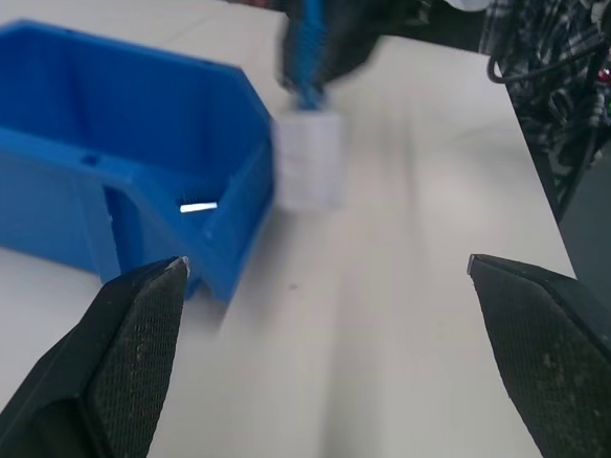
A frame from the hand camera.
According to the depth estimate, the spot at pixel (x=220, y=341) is 19.0 cm from the camera.
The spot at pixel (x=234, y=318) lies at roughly 20.0 cm from the camera.
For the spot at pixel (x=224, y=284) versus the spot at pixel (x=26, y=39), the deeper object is the spot at pixel (x=26, y=39).
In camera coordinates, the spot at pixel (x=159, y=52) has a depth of 23.1 cm.
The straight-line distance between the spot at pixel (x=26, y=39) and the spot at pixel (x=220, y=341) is 20.8 cm.
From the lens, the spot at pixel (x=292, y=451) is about 16.0 cm away.
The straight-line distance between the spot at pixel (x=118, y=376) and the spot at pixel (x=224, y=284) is 11.7 cm.
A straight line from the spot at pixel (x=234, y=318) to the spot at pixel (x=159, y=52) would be 15.5 cm long.
